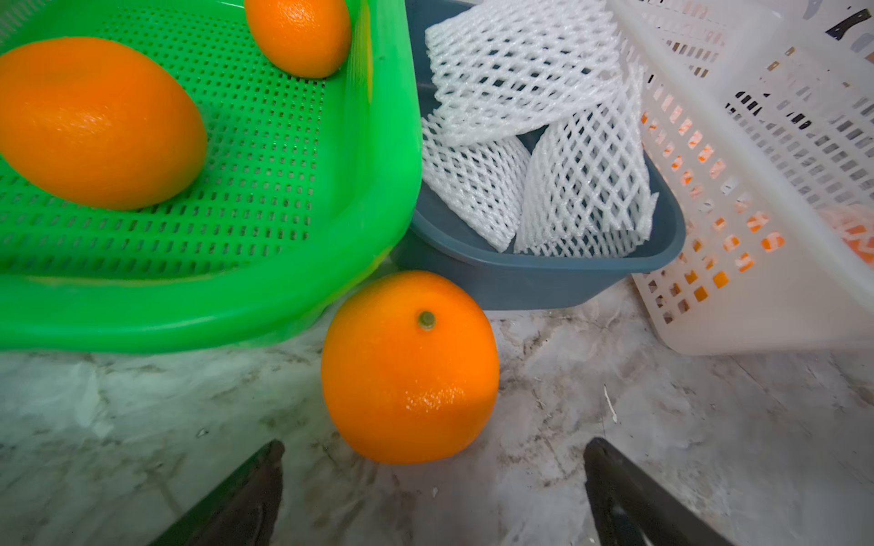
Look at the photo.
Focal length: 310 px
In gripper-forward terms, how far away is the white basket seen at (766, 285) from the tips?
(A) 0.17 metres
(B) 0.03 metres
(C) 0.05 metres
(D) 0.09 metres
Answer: (C) 0.05 metres
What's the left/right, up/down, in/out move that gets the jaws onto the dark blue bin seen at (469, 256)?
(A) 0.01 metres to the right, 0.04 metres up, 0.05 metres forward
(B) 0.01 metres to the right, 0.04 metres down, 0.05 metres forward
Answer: (A) 0.01 metres to the right, 0.04 metres up, 0.05 metres forward
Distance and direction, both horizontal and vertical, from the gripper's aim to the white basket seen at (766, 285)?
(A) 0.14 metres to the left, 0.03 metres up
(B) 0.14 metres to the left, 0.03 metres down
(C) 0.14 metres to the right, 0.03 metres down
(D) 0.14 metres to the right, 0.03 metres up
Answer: (D) 0.14 metres to the right, 0.03 metres up
